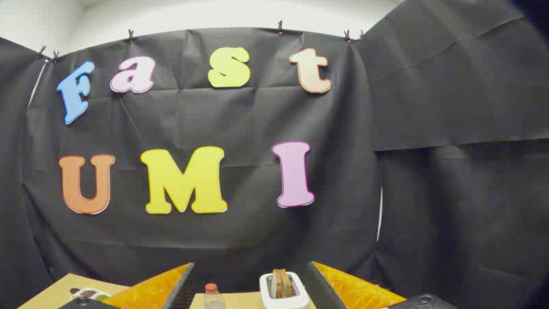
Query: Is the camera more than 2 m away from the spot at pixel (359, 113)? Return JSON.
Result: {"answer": false}
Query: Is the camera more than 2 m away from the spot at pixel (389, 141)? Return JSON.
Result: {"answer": false}
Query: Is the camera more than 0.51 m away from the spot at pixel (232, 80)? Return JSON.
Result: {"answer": true}
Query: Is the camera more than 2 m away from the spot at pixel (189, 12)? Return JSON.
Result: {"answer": false}
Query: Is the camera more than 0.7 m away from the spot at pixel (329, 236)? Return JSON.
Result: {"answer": true}
